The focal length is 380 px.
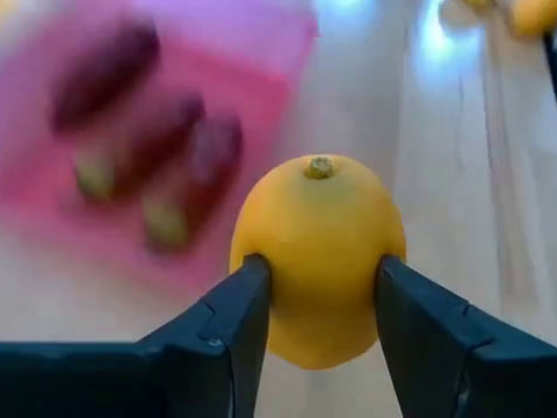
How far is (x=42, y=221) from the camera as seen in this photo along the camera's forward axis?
265mm

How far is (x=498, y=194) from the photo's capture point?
0.341 m

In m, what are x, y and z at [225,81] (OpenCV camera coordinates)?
(-0.050, -0.120, 0.356)

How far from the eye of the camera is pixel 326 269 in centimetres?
9.8

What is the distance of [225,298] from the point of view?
0.255 feet

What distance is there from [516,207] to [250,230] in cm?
32.2

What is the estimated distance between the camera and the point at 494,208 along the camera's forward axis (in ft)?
1.092

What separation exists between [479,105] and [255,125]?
0.246 metres

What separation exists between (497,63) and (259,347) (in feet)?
1.583

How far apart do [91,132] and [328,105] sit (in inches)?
8.32

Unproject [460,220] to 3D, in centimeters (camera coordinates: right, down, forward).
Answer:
(15.7, 1.0, 32.1)

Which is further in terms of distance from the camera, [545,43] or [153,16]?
[545,43]

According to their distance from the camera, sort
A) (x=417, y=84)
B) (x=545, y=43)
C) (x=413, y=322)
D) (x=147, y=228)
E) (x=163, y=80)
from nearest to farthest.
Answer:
1. (x=413, y=322)
2. (x=147, y=228)
3. (x=163, y=80)
4. (x=417, y=84)
5. (x=545, y=43)

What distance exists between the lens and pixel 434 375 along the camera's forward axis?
68mm

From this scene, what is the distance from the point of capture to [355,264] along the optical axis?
99mm

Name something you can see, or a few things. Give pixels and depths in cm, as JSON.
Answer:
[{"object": "smooth yellow-orange lemon", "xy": [316, 258], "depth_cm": 9.8}]

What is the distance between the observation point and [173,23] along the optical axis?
364 mm

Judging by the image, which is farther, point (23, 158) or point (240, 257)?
point (23, 158)
